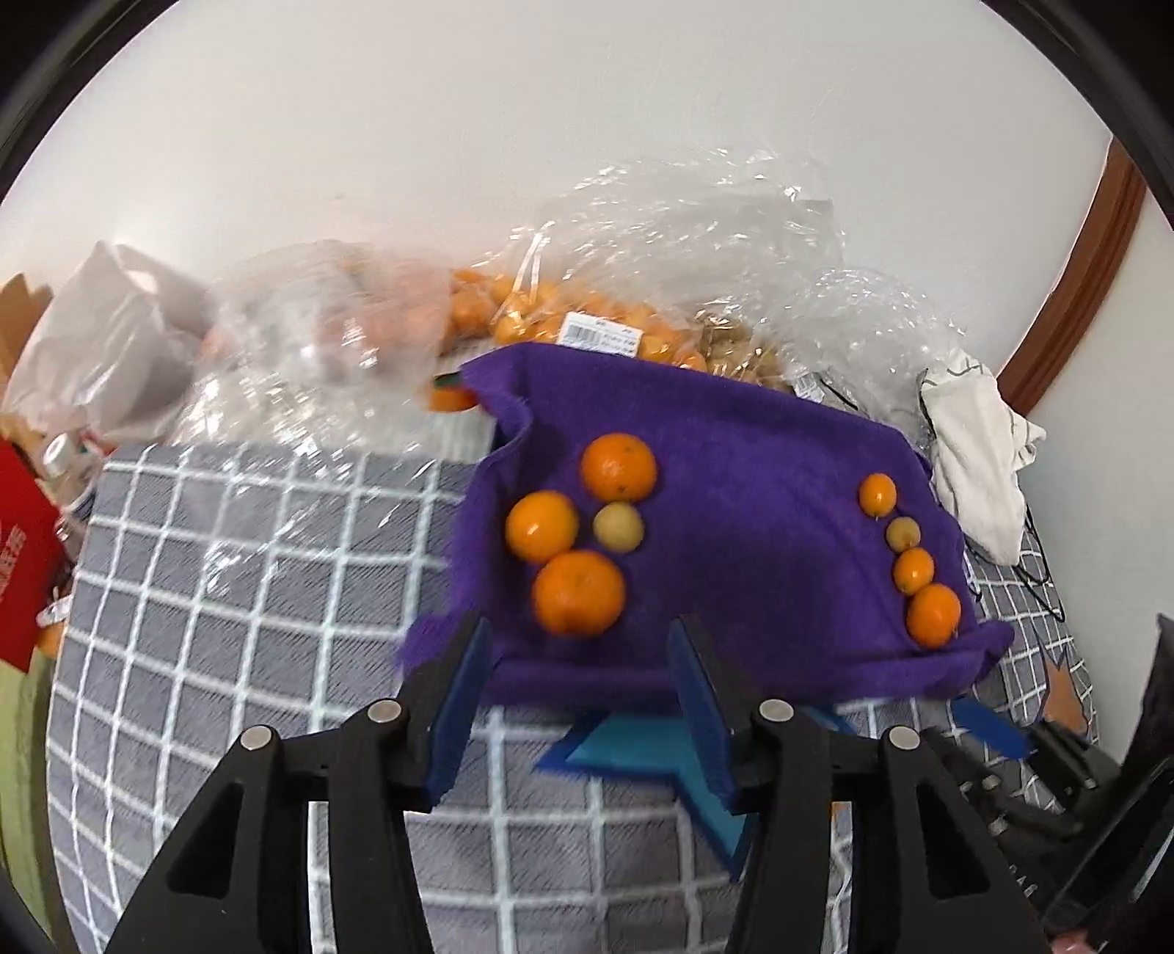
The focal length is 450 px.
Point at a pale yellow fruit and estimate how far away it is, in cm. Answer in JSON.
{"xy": [617, 525], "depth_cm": 22.3}
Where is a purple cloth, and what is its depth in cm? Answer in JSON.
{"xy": [760, 541], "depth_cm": 25.7}
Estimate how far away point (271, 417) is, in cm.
21.6
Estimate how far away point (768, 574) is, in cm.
24.4
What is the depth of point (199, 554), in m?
0.183
